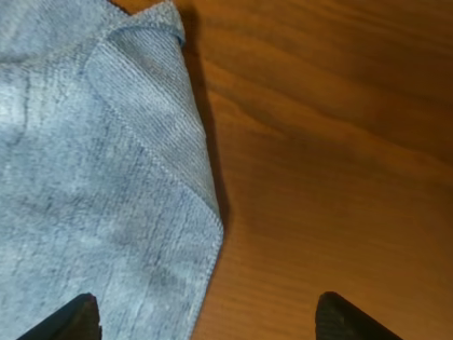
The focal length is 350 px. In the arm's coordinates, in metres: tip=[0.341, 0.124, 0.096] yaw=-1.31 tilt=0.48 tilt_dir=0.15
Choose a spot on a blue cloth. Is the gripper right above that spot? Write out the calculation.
Blue cloth: at (39, 199)
Going straight down, the gripper lands at: (193, 264)
Error right in the picture ≈ -0.087 m
Error up in the picture ≈ 0.037 m
Picture right, in the arm's axes = (cos(yaw), sin(yaw)) = (cos(-1.31), sin(-1.31)) = (0.258, -0.966)
Picture up, in the arm's axes = (-sin(yaw), cos(yaw)) = (0.966, 0.258)
Move = error right * picture right + error up * picture up = -0.087 * (0.258, -0.966) + 0.037 * (0.966, 0.258) = (0.013, 0.094) m
Goal = tip + move = (0.341, 0.124) + (0.013, 0.094) = (0.354, 0.218) m
Length of the move = sqrt(0.013^2 + 0.094^2) = 0.095 m
Lined up (within 0.02 m)? 0.095 >= 0.02, so no
